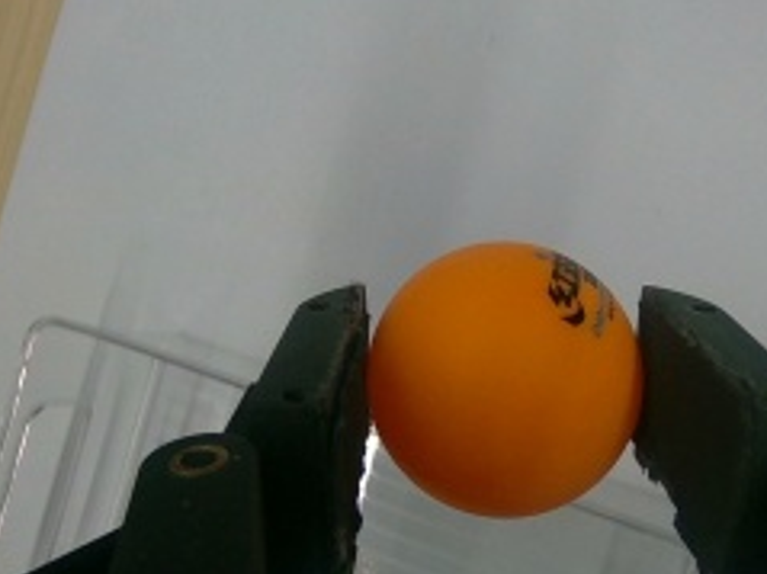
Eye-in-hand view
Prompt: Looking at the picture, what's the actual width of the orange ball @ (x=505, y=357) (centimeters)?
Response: 3.4

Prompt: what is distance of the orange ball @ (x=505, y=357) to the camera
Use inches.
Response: 3.1

